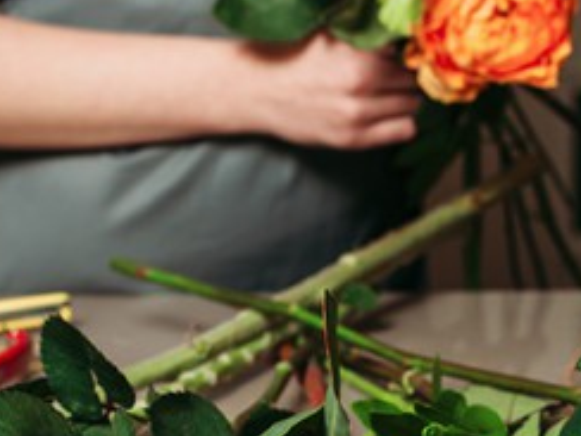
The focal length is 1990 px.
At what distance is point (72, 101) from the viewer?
1.30 m

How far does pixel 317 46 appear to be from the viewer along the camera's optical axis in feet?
4.10

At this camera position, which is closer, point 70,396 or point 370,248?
point 70,396

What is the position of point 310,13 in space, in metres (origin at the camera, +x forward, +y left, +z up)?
(1.17, -0.01, 0.12)

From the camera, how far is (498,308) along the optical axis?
123cm

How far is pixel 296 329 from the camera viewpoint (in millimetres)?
1082

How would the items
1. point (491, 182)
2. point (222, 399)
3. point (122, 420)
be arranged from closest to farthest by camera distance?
point (122, 420), point (222, 399), point (491, 182)

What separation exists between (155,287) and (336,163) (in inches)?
5.9

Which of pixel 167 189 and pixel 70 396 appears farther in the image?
pixel 167 189

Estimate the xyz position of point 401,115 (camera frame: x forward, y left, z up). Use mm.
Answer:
(1266, -70, 65)

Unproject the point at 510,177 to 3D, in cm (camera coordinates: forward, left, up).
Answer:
(124, -14, 3)

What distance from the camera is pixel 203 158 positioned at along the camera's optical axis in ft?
4.45

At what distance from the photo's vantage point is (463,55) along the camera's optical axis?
1.05 m

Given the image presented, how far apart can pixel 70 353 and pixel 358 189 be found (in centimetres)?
68

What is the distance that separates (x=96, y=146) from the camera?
53.5 inches

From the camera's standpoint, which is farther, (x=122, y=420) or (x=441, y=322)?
(x=441, y=322)

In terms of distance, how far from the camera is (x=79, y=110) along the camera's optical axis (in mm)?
1311

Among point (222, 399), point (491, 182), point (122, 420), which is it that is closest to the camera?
point (122, 420)

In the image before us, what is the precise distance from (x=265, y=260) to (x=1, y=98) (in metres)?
0.21

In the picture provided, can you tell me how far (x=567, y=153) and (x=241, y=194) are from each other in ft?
4.87

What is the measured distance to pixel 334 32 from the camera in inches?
45.4

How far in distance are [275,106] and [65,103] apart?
0.14 m

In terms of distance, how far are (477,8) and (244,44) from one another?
273 mm
